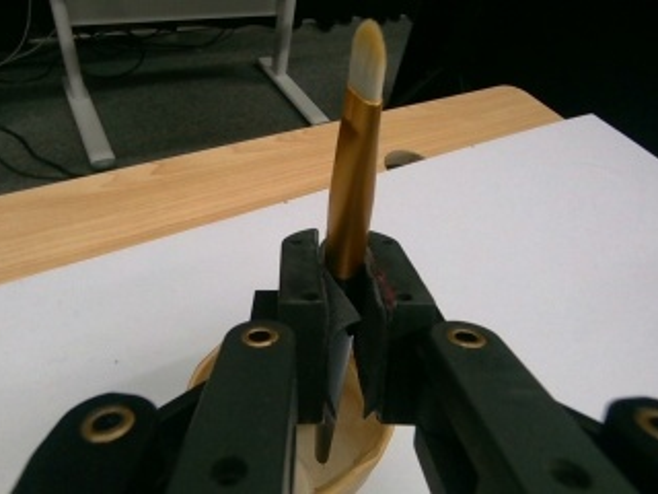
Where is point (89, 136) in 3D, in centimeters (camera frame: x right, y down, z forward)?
(-73.0, -33.6, 130.0)

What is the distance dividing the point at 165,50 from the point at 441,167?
5.577 feet

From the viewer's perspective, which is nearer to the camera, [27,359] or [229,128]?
[27,359]

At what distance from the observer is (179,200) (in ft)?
1.11

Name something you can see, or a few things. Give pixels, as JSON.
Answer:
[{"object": "brush", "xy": [354, 155]}]

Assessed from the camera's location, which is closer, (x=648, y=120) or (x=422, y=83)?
(x=648, y=120)

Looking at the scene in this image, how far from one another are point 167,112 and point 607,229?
4.645 ft

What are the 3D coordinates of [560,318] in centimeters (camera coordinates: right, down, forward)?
(15.5, 4.8, 31.4)

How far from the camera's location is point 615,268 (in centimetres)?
35.7

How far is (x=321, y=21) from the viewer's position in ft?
6.80

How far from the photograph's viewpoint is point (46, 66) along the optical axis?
156.3 cm

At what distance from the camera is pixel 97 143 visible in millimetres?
1289

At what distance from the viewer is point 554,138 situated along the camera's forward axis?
464 millimetres

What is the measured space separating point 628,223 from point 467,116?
19.2 centimetres

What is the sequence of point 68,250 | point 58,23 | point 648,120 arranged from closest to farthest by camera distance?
point 68,250 → point 648,120 → point 58,23

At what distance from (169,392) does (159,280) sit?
72mm

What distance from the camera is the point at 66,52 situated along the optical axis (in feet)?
4.21

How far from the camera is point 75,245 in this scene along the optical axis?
0.29m
